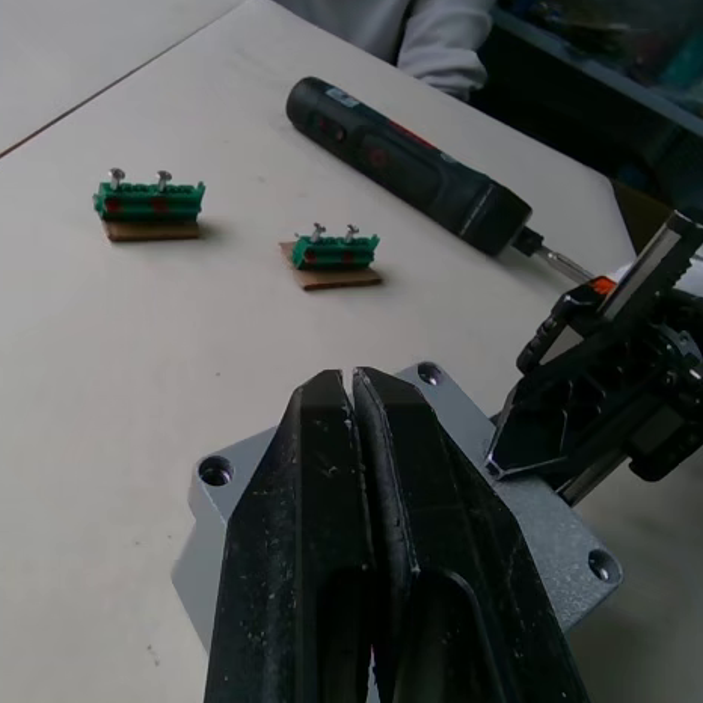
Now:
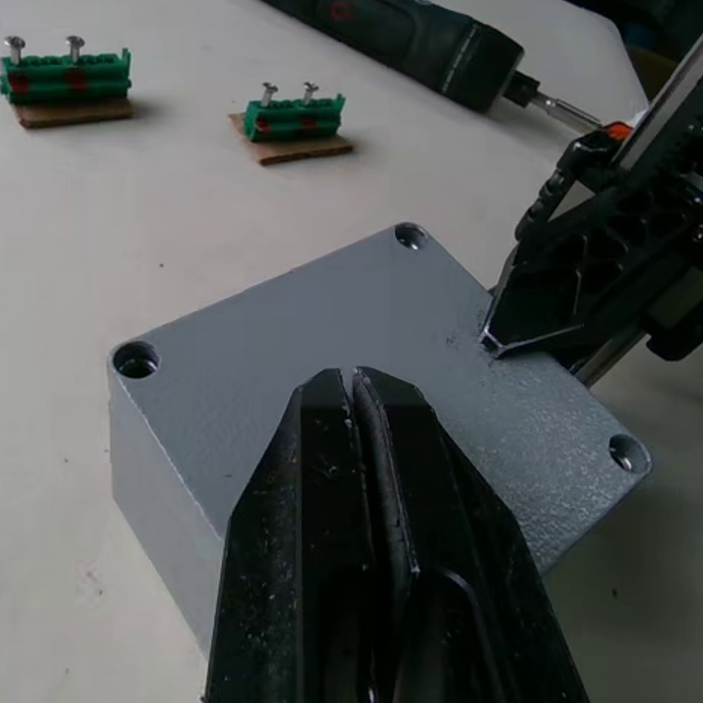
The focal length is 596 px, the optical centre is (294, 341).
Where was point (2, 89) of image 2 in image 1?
[97, 207]
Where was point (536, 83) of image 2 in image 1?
[540, 238]
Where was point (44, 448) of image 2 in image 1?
[118, 530]
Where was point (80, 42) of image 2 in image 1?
[168, 176]
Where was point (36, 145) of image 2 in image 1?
[122, 259]
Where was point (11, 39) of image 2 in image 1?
[114, 171]
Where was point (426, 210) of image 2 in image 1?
[441, 343]
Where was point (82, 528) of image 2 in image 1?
[146, 604]
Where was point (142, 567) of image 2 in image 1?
[194, 644]
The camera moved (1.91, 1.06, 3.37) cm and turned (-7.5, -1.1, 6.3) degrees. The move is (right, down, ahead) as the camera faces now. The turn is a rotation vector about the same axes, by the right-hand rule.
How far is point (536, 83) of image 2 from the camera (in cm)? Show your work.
Match in image 1: (540, 238)
Lens distortion: small
Without the rotation = (540, 238) rotated by (7.5, 1.1, -6.3) degrees = (545, 126)
Shift in y = 126 - 83 = 43 px
Pixels from centre = 126 - 341 = -215 px
Depth = (focal length · move down - pixels from centre · move ahead) / shift = (596 · 1.06 - (-215) · 3.37) / 43 = (631.76 - (-724.55)) / 43 = 1356.31 / 43 = 31.5 cm
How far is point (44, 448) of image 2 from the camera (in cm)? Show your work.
Match in image 1: (118, 530)
Lens distortion: small
Without the rotation = (118, 530) rotated by (7.5, 1.1, -6.3) degrees = (153, 463)
Shift in x = 153 - 44 = 109 px
Pixels from centre = 153 - 294 = -141 px
Depth = (focal length · move right - pixels from centre · move ahead) / shift = (596 · 1.91 - (-141) · 3.37) / 109 = (1138.36 - (-475.17)) / 109 = 1613.53 / 109 = 14.8 cm
